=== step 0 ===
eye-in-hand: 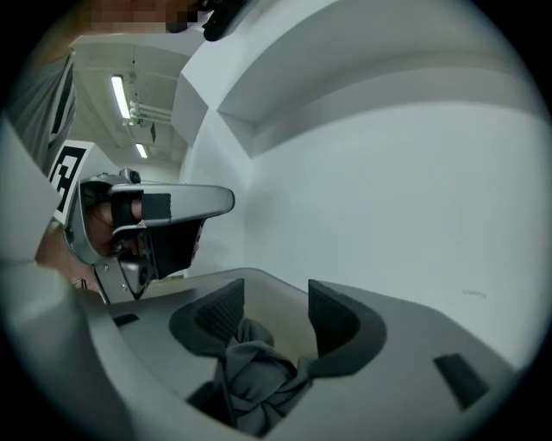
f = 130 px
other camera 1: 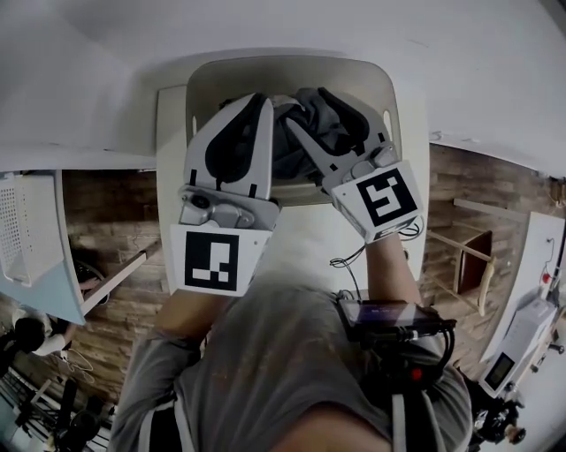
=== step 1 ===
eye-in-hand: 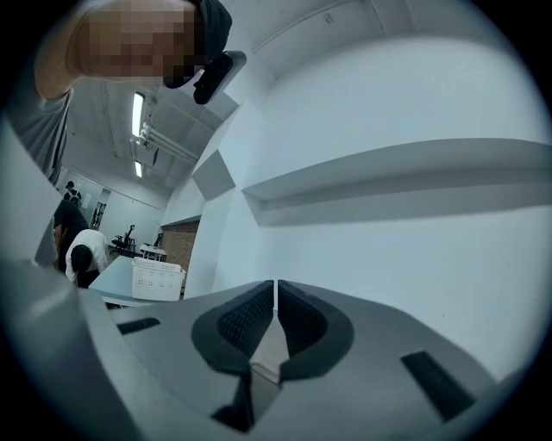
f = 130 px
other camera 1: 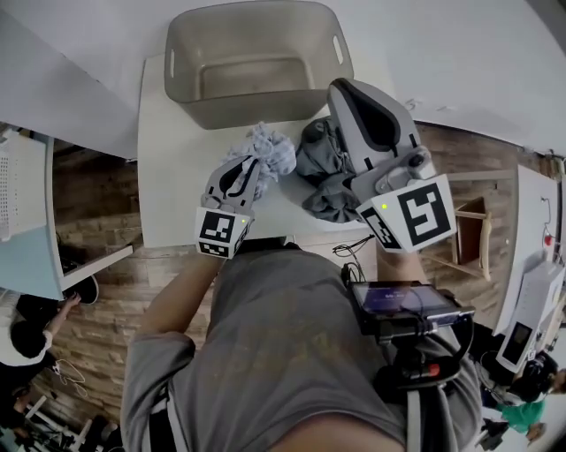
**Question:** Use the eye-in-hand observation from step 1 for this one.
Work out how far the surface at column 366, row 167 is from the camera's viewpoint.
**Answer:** The depth of the surface at column 366, row 167 is 335 millimeters.

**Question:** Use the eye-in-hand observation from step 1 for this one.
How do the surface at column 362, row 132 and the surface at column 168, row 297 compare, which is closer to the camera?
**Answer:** The nearer to the camera, of the surface at column 362, row 132 and the surface at column 168, row 297, is the surface at column 362, row 132.

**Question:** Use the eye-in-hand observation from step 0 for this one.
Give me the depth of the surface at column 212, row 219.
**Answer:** Seen from the camera, the surface at column 212, row 219 lies at a depth of 380 millimeters.

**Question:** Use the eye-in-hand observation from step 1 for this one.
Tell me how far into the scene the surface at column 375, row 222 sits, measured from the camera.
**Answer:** The scene depth at the surface at column 375, row 222 is 348 millimeters.

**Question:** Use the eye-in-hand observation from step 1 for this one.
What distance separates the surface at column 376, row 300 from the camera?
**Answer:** The scene depth at the surface at column 376, row 300 is 279 millimeters.

